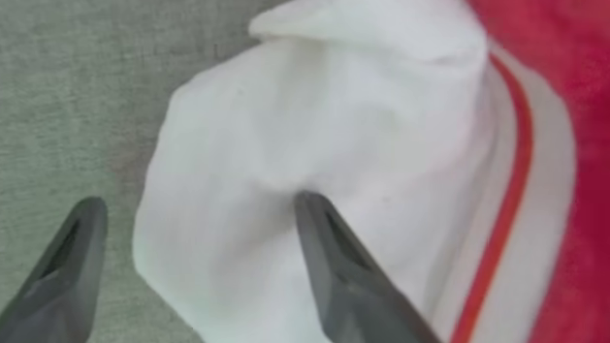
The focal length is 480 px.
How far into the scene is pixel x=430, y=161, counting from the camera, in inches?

Approximately 4 in

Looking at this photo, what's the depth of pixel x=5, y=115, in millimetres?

Approximately 95 mm

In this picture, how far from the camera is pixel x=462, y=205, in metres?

Approximately 0.12 m

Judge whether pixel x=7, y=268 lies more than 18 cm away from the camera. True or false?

False

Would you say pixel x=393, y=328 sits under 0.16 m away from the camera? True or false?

True

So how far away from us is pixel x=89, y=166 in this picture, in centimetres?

Approximately 10 cm

